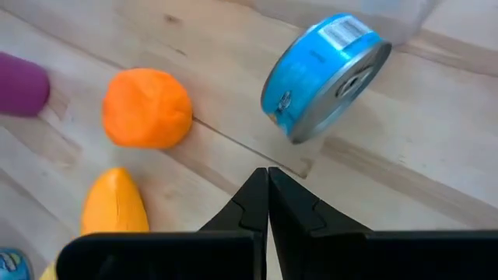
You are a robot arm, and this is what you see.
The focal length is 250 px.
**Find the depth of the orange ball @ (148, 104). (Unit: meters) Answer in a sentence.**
Along the camera's viewing axis, the orange ball @ (148, 104) is 0.200 m out.

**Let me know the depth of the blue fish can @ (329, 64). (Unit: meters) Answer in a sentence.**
From where the picture was taken, the blue fish can @ (329, 64) is about 0.130 m away.

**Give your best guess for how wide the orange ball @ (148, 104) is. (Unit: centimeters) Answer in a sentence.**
The true width of the orange ball @ (148, 104) is 7.4 cm.

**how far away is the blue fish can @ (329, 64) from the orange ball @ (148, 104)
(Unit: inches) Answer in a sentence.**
Taking depth into account, the orange ball @ (148, 104) and the blue fish can @ (329, 64) are 5.5 in apart.

